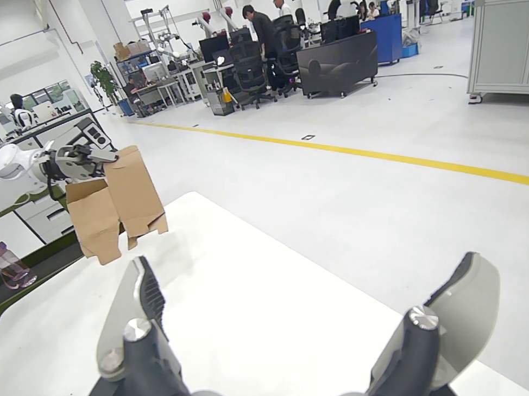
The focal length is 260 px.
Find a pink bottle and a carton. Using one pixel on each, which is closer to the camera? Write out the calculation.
Pink bottle: pixel (16, 274), depth ≈ 82.8 cm
Carton: pixel (127, 200), depth ≈ 50.9 cm
Depths: 50.9 < 82.8
Answer: carton
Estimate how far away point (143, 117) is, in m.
3.437
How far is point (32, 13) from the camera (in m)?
3.174
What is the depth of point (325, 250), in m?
1.313
